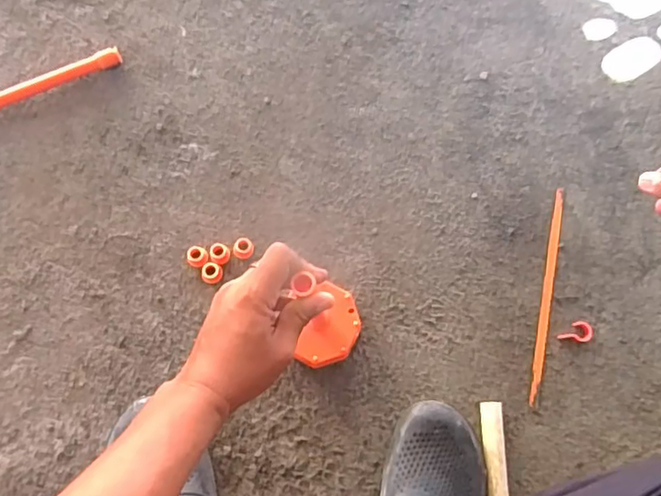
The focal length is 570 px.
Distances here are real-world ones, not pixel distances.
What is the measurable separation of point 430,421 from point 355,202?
30.4 cm

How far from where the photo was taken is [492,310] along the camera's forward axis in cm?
77.3

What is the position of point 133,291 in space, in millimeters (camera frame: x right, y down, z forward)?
(-261, 56, 761)

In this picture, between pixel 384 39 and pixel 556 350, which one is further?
pixel 384 39

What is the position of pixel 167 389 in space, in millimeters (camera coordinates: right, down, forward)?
(-121, 104, 431)

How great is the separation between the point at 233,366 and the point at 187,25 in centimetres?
62.9

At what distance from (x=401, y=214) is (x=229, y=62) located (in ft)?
1.142

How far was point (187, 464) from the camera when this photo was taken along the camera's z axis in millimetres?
388

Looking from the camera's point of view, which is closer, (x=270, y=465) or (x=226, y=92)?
(x=270, y=465)

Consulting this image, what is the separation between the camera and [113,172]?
0.801m

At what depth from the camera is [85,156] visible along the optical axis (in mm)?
805

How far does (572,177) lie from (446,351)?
31.6 cm

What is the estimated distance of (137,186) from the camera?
0.798m

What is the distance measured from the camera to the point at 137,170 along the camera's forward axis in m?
0.804

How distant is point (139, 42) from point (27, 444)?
1.885ft

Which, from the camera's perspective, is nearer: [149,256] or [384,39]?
[149,256]

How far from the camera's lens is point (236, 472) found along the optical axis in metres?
0.715

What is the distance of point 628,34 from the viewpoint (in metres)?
0.884

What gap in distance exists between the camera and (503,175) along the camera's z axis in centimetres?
81.9

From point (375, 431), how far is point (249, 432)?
15.8cm

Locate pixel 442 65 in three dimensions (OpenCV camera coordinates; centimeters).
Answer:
(17.4, -28.3, 86.4)
